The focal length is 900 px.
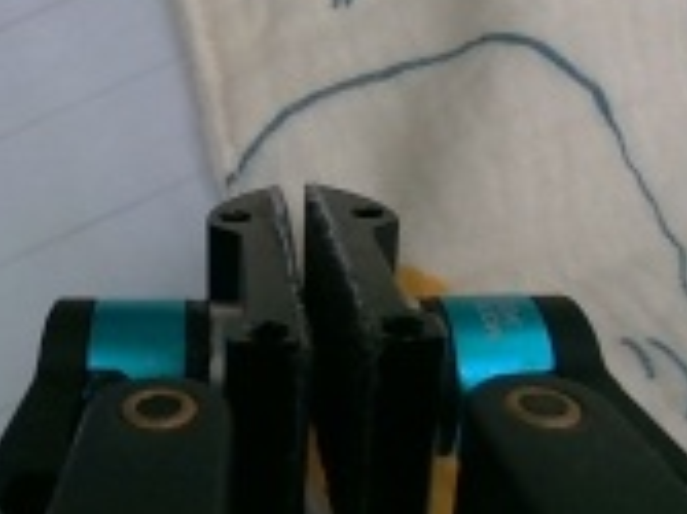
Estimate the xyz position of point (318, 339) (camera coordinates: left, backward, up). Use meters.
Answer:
(0.003, -0.094, -0.009)

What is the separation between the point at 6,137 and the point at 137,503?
0.403 ft

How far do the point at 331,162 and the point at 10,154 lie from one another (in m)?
0.061

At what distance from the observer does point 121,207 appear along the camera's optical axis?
0.161 m

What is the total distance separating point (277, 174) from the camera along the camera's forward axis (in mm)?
167

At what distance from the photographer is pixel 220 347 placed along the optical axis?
3.35 inches

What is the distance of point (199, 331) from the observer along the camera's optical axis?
3.44 inches

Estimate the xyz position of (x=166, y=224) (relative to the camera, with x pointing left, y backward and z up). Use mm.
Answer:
(32, -159, 6)

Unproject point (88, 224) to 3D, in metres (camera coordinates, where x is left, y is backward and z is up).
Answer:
(0.047, -0.159, 0.006)

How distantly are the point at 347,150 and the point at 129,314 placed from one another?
90 mm

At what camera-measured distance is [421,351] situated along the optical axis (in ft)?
0.263

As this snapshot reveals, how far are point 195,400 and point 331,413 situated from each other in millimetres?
22

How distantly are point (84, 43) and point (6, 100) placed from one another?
20 mm

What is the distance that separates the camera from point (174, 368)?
0.085 meters

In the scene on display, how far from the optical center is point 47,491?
0.071 metres

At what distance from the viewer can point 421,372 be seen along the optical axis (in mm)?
80

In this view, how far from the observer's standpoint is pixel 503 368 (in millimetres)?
85
